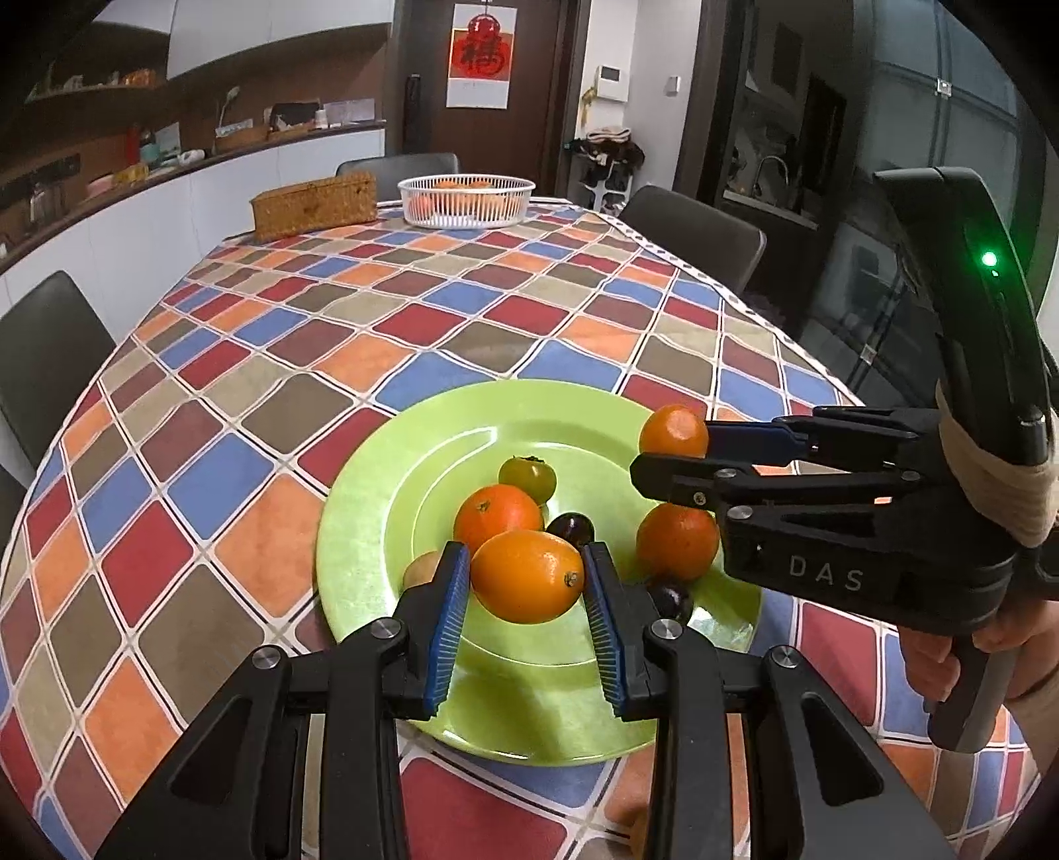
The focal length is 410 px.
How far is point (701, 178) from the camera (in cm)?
144.6
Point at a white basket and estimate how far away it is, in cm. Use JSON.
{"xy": [468, 207], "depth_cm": 60.7}
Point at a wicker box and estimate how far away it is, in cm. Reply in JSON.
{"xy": [336, 201], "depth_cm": 61.0}
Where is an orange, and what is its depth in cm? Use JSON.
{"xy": [527, 577], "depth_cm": 10.6}
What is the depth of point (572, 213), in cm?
80.0
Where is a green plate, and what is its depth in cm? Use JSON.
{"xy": [523, 696], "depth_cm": 13.6}
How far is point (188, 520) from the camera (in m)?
0.18
